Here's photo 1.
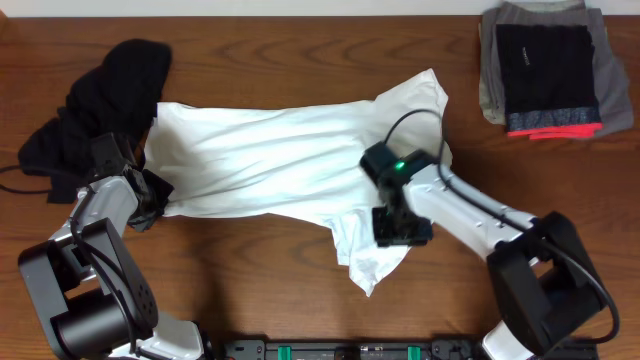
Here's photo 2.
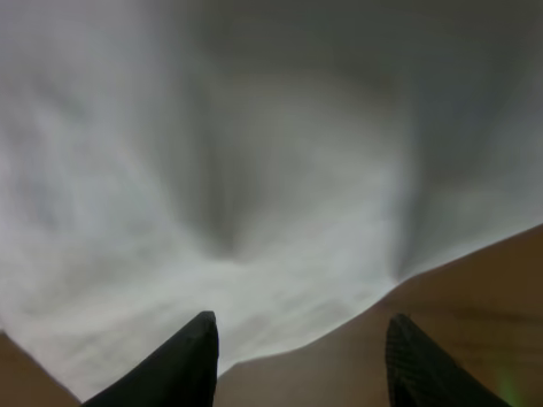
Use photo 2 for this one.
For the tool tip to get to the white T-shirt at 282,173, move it 0 cm to the left, 4 cm up and 1 cm forward.
